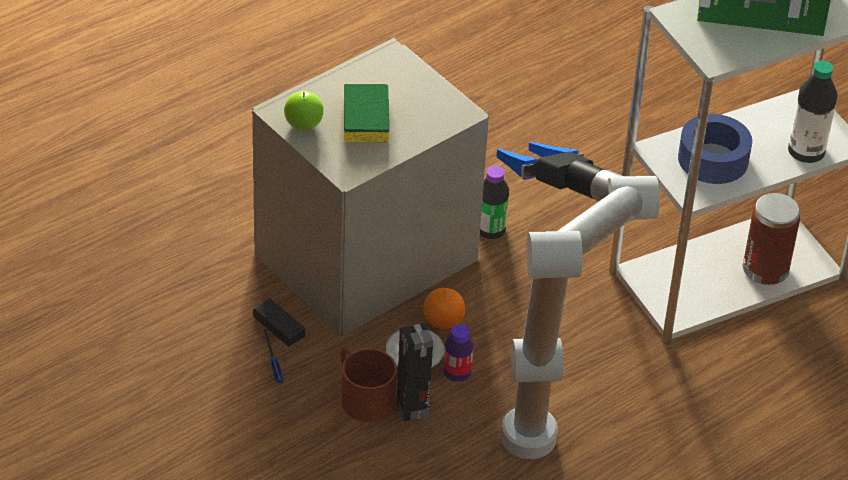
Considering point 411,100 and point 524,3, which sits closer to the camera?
point 411,100

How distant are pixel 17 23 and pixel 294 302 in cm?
89.2

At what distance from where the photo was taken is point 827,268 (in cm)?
415.8

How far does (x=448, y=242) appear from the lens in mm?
4066

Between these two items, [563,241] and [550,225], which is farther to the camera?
[550,225]

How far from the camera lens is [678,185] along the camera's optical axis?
3.877 meters

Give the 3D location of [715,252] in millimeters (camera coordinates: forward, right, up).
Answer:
(4175, 503, -22)

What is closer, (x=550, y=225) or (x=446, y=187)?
(x=446, y=187)

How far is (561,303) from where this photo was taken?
3586 mm

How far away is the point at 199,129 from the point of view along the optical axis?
4.367 meters

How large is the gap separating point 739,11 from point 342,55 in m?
1.042

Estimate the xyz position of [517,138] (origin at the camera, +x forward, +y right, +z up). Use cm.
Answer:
(438.3, 16.9, 18.4)

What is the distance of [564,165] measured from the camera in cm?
384.7

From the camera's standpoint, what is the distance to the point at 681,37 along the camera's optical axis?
3696 mm

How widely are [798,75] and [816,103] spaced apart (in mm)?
709

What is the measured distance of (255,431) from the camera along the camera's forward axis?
386.9 centimetres

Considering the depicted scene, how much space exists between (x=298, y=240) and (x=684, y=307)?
2.172 feet
